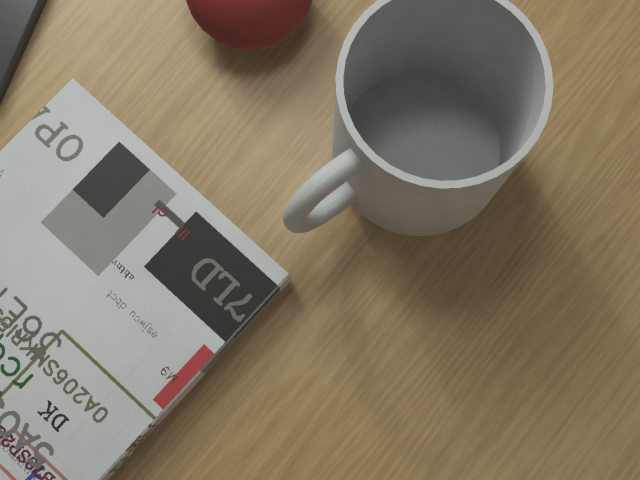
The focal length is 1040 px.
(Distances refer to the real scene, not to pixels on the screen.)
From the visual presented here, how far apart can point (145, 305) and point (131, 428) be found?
0.182ft

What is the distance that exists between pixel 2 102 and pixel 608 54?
0.984ft

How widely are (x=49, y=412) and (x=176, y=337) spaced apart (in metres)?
0.065

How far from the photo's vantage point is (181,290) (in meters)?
0.477

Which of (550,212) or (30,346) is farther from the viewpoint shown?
(550,212)

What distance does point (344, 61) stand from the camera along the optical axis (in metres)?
0.405

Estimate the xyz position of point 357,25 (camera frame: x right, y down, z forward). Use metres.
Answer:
(0.015, -0.084, 0.407)

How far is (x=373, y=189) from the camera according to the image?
0.439 m

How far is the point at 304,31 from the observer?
20.43 inches

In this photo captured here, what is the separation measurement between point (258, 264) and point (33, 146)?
12.0cm

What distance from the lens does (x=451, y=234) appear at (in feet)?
1.646

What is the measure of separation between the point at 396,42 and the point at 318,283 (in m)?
0.119

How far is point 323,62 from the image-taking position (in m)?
0.516

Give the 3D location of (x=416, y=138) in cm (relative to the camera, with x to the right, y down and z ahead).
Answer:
(4.7, -4.9, 50.6)

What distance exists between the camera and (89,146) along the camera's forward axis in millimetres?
489

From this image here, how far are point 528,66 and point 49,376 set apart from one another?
0.250 meters

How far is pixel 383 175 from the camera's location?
0.406m

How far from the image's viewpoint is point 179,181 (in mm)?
486

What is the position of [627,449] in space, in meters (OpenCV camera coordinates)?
(0.143, 0.097, 0.485)
